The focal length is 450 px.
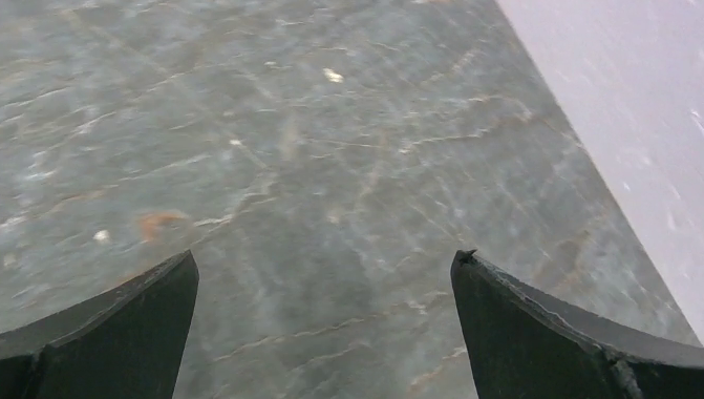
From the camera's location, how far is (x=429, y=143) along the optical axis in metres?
0.254

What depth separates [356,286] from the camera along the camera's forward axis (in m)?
0.205

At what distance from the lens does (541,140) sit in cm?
28.4

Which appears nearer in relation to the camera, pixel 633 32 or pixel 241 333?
pixel 241 333

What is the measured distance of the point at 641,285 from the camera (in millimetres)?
261

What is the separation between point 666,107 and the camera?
0.940 ft

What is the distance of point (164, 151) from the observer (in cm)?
20.2

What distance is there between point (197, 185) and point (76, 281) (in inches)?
2.45

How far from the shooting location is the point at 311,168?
22.3cm

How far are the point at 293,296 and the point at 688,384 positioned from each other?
0.155 meters

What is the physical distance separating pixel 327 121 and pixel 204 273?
10.1 centimetres

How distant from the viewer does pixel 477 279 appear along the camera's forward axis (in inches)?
4.99

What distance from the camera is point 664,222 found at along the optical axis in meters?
0.287

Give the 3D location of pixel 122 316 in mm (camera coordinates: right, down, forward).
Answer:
(-49, 25, 94)

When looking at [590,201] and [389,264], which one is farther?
[590,201]

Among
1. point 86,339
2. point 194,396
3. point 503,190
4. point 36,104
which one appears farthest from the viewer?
point 503,190

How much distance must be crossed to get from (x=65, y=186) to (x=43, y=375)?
13.9cm

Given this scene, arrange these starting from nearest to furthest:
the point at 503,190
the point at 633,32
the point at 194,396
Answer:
the point at 194,396 < the point at 503,190 < the point at 633,32

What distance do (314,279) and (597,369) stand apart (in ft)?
0.458

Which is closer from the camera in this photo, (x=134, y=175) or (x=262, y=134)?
(x=134, y=175)

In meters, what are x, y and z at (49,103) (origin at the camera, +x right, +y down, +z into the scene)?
(-0.134, -0.043, 0.194)

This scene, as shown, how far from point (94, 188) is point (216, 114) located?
65mm

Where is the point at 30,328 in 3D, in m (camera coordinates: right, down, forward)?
(-0.062, 0.025, 0.083)
